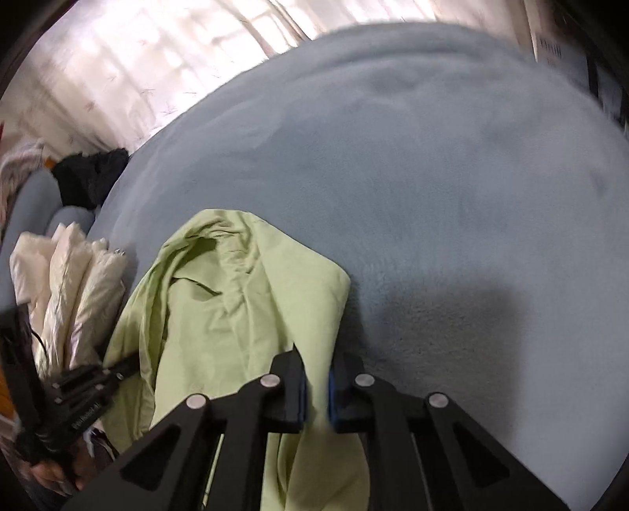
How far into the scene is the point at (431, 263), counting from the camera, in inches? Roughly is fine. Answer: About 5 in.
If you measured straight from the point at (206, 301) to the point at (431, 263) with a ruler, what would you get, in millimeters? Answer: About 149 mm.
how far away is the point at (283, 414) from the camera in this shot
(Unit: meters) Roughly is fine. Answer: About 0.07 m.
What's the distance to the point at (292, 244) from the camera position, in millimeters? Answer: About 152 mm.
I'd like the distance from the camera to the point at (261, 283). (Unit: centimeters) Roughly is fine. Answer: About 14 cm.
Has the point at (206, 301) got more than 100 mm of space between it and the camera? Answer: Yes.
